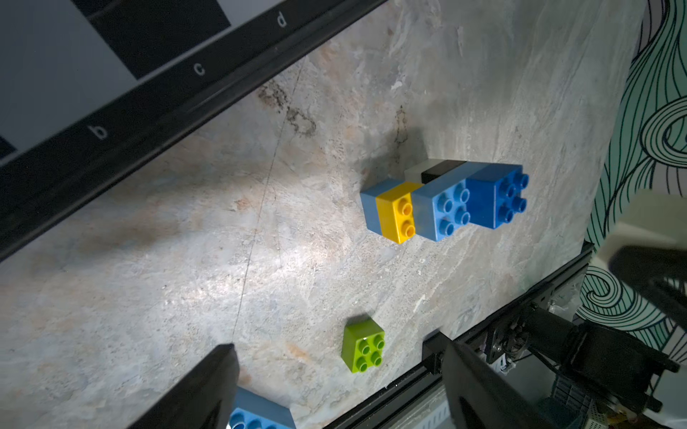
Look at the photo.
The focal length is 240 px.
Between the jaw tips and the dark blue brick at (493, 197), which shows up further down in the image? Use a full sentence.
The jaw tips are further down in the image.
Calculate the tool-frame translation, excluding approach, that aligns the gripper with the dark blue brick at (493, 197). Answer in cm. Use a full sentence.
To center the dark blue brick at (493, 197) on the tool axis, the gripper moves 9.7 cm to the right and 3.1 cm up.
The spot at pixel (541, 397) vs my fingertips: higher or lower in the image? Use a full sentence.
The spot at pixel (541, 397) is lower in the image.
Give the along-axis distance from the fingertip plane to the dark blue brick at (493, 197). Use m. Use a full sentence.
The fingertips would draw even with the dark blue brick at (493, 197) after a forward move of 0.078 m.
